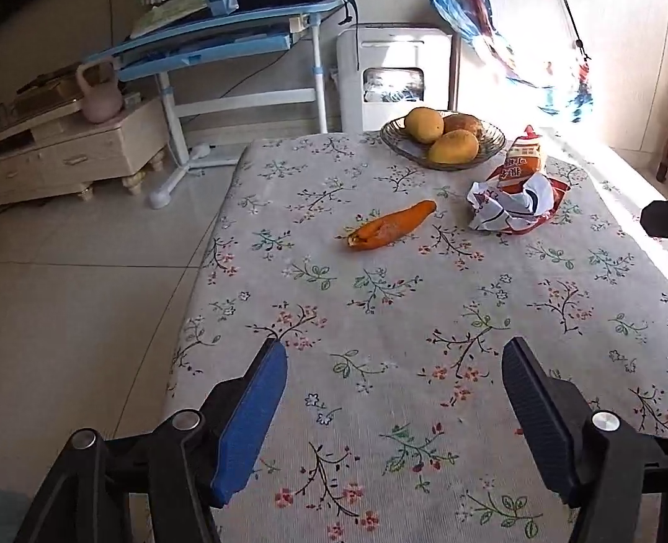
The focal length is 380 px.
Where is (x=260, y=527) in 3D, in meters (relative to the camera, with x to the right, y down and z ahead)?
(-0.042, 0.128, 0.159)

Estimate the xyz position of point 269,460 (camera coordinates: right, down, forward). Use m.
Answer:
(-0.038, 0.102, 0.188)

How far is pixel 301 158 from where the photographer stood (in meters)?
0.435

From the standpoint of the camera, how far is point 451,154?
37.8cm

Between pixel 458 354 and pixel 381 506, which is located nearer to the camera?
pixel 381 506

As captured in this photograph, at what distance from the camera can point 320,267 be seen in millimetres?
298

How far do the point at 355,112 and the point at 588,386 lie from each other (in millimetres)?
1152

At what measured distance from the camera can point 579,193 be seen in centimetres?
33.6

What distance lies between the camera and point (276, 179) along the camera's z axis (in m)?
0.404

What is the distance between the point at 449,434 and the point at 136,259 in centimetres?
108.5

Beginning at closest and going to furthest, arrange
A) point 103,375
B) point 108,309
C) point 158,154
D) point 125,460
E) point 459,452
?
1. point 125,460
2. point 459,452
3. point 103,375
4. point 108,309
5. point 158,154

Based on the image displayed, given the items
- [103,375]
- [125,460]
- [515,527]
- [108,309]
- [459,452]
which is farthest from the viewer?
[108,309]

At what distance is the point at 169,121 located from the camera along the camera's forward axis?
126.4 cm

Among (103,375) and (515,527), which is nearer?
(515,527)

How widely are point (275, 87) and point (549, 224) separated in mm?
1266

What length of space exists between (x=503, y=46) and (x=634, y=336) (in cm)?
103.2

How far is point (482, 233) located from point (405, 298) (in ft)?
0.334

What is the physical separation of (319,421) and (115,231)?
1.246 metres

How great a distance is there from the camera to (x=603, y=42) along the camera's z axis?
0.842m

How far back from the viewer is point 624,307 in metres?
0.226

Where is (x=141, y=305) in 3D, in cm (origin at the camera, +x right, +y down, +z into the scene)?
(-50.4, 9.2, 90.5)

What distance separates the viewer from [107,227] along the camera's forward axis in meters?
1.194

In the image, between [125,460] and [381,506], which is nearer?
[125,460]
